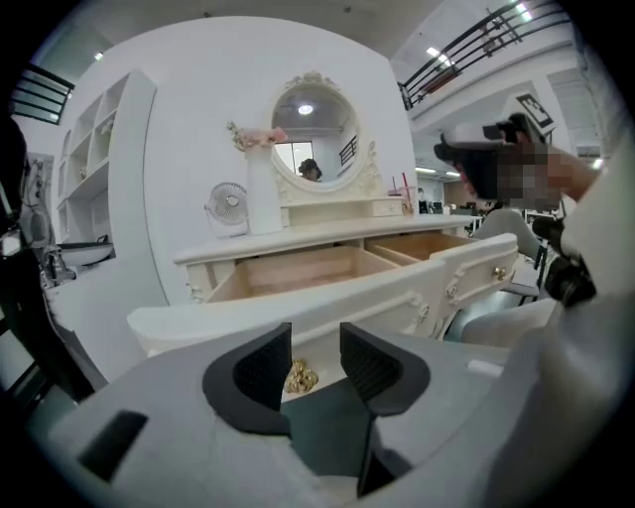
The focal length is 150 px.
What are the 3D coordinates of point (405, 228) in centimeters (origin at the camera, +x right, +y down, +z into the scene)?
(24.0, -6.0, 37.2)

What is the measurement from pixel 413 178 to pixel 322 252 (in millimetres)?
875

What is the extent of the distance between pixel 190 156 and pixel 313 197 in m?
0.67

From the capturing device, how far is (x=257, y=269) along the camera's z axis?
344mm

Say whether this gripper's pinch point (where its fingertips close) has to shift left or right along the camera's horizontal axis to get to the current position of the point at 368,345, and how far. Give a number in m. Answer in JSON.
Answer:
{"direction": "right", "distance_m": 0.021}

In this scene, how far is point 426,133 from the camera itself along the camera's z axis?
2326 millimetres

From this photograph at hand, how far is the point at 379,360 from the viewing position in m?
0.07

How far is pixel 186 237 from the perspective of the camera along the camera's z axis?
24.35 inches

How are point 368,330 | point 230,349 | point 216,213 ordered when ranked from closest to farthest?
point 230,349 < point 368,330 < point 216,213

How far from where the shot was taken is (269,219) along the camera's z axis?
1.226ft

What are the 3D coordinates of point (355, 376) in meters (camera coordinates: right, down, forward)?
(0.027, 0.089, 0.085)

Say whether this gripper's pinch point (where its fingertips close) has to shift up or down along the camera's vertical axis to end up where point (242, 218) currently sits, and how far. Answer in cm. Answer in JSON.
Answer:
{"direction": "up", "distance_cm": 15.9}

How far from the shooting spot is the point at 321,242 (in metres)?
0.34

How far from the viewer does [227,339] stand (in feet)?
0.24

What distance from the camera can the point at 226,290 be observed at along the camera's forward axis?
26.3 cm

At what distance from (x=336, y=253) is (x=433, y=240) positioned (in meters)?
0.41

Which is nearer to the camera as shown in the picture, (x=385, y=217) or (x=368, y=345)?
(x=368, y=345)

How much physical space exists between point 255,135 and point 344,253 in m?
0.38

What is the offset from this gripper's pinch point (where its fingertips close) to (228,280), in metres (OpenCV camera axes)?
(-0.190, 0.008, 0.170)

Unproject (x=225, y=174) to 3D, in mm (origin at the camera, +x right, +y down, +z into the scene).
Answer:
(-411, -345, 571)

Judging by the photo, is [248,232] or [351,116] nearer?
[248,232]

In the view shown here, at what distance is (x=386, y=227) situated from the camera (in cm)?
36.4

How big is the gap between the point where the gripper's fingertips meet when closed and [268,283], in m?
0.28

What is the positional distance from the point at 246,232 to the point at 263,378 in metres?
0.46

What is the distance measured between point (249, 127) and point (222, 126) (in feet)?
1.51

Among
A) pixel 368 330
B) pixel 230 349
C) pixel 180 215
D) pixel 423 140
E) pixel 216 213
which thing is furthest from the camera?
pixel 423 140

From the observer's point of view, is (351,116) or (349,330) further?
(351,116)
